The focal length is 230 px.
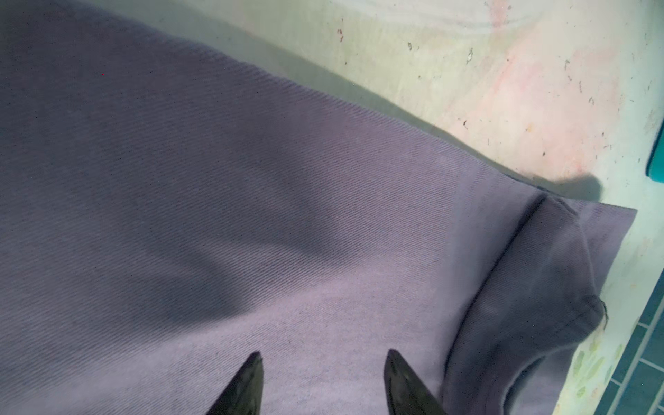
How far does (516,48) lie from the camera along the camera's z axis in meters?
0.154

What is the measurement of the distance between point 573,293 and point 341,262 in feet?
0.728

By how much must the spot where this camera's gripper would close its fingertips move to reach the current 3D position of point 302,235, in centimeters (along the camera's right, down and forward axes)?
(-1.3, -4.1, 2.5)

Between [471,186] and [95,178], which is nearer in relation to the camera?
[95,178]

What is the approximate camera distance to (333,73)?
11.1 cm

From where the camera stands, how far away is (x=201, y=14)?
8.8 cm

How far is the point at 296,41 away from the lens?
102 millimetres

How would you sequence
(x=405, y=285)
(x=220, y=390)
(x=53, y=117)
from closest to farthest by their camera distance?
(x=53, y=117) < (x=220, y=390) < (x=405, y=285)

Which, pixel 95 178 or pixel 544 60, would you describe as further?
pixel 544 60

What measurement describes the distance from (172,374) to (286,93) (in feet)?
0.443

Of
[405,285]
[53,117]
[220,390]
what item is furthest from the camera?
[405,285]

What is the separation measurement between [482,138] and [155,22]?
7.35 inches

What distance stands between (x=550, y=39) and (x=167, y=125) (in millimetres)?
248

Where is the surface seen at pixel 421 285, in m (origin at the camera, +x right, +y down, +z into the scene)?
(0.064, 0.043, 0.155)

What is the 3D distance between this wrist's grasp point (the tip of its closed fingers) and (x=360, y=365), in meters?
0.071

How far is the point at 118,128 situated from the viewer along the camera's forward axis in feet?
0.273

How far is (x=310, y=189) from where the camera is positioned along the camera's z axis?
0.385ft

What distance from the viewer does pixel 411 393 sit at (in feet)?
0.228

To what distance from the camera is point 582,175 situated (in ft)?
0.741

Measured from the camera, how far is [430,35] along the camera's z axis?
0.127 meters

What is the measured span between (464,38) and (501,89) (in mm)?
46

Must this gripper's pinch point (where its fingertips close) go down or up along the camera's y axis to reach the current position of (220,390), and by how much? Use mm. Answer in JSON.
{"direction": "down", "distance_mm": 36}

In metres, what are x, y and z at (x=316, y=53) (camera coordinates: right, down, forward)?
(-0.004, -0.070, 0.107)

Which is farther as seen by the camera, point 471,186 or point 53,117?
point 471,186

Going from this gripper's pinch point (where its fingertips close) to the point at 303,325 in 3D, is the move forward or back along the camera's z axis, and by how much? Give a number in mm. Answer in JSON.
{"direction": "forward", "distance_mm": 36}

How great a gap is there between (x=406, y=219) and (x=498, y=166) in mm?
94

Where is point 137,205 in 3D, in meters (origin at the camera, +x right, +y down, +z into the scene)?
(-0.074, -0.004, 0.091)
